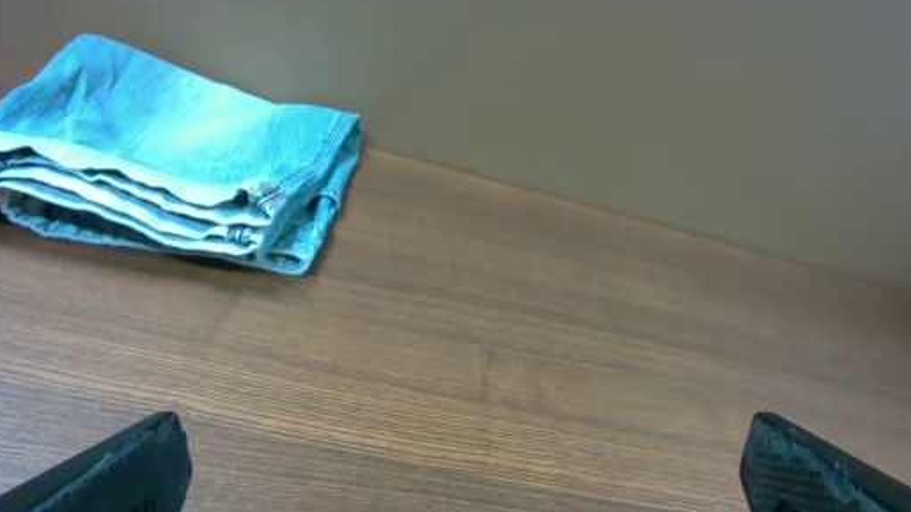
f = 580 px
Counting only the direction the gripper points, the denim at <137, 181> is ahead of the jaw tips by 26 centimeters.
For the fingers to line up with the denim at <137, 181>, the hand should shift 20 centimeters left.
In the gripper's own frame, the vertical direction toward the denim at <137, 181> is down.
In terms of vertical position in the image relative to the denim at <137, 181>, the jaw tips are further down.
